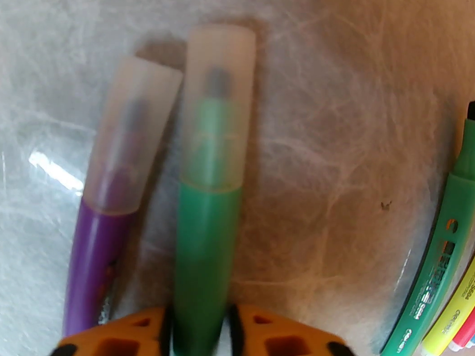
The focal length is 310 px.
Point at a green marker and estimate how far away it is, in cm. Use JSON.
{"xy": [221, 52], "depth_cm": 6.7}
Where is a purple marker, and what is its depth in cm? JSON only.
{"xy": [143, 90], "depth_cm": 7.4}
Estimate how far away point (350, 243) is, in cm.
8.5
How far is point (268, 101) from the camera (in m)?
0.076
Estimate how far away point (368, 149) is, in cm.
7.9
